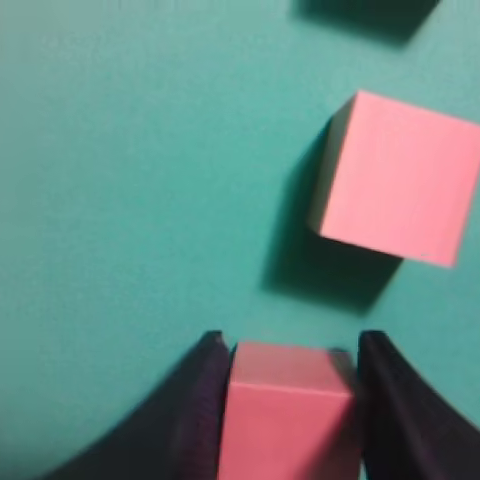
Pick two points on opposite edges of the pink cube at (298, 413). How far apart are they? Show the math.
Actual size ≈ 2.6 cm
Edges: (224, 410), (359, 417)
Size in the image = sqrt((359 - 224)^2 + (417 - 410)^2) = 135 px
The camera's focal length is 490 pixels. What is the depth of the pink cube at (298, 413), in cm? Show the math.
Distance = focal length * actual size / size in the image = 490 * 2.6 / 135 = 9.4 cm
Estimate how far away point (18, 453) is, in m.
0.12
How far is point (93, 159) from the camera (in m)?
0.11
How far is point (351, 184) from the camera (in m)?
0.09
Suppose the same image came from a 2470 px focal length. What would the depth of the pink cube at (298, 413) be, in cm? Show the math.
Distance = focal length * actual size / size in the image = 2470 * 2.6 / 135 = 47.6 cm
